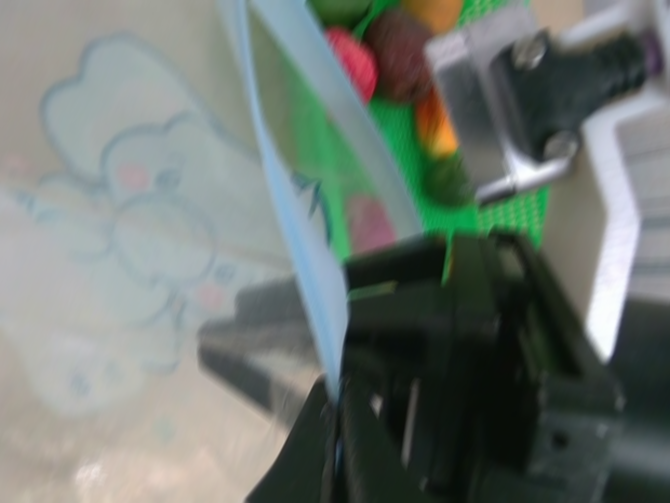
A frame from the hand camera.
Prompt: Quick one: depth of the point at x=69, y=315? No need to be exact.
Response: roughly 10 inches

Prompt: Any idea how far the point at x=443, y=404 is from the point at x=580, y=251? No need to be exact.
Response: roughly 2 inches

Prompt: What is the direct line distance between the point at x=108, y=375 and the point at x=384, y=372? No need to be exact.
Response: roughly 9 inches

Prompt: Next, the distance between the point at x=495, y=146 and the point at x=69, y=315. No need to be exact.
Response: roughly 11 inches

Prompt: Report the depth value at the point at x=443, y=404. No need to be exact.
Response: roughly 4 inches

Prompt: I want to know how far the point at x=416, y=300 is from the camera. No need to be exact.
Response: roughly 4 inches

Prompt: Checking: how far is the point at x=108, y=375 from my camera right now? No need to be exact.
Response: roughly 11 inches

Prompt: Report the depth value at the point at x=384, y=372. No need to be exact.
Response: roughly 4 inches

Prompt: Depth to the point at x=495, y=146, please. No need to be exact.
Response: roughly 4 inches

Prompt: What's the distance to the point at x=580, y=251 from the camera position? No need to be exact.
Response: roughly 4 inches

